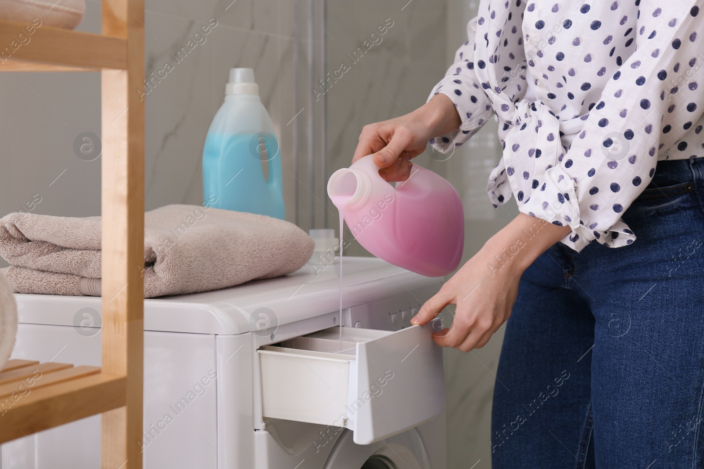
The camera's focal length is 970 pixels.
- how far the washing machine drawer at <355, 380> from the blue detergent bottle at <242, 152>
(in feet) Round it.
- 2 feet
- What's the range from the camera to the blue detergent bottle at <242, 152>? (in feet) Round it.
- 5 feet
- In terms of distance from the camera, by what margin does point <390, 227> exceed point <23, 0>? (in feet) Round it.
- 1 foot
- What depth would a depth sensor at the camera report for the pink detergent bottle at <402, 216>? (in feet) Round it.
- 4 feet
